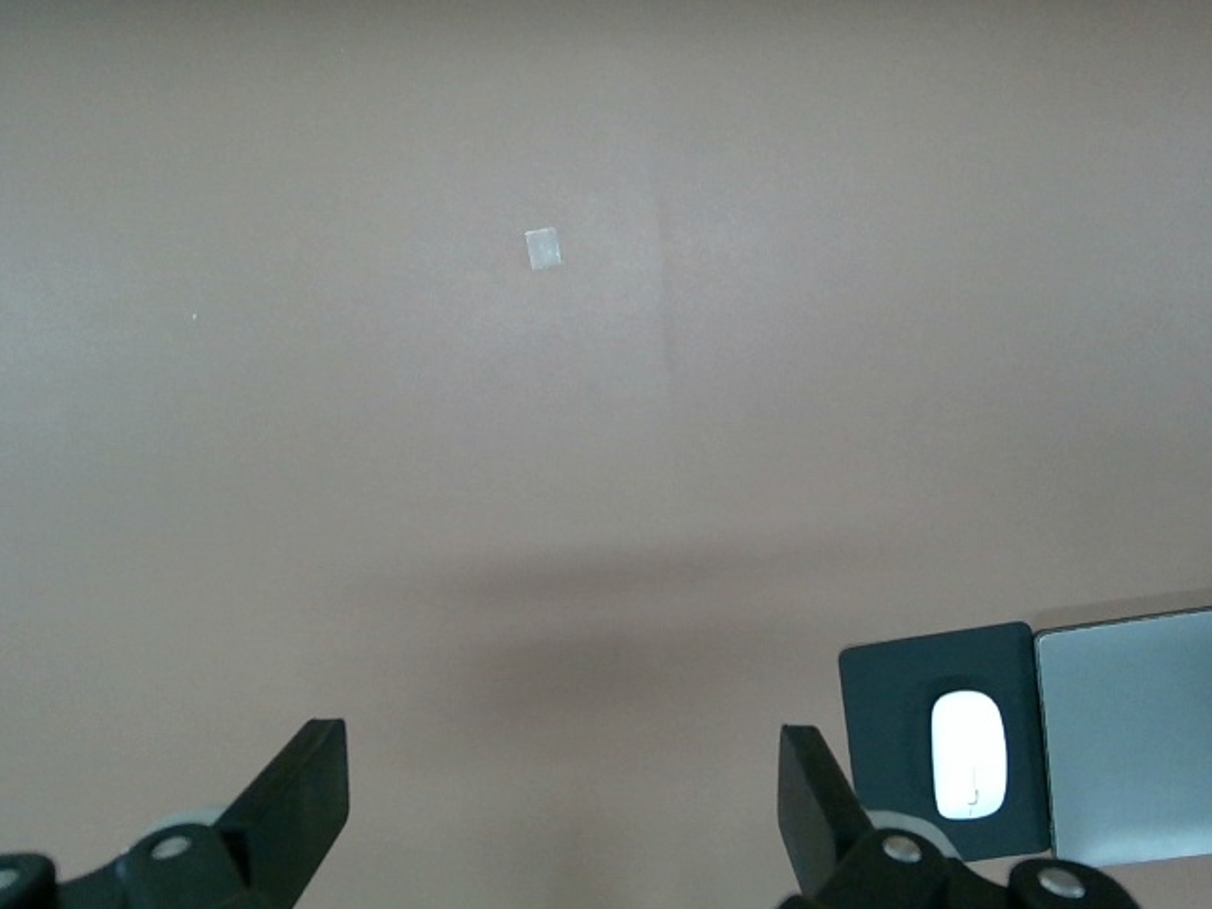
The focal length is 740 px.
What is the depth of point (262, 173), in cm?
57.8
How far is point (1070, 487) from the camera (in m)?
0.596
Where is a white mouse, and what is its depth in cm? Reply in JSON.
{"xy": [966, 718], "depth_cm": 60.3}
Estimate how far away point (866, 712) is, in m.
0.614
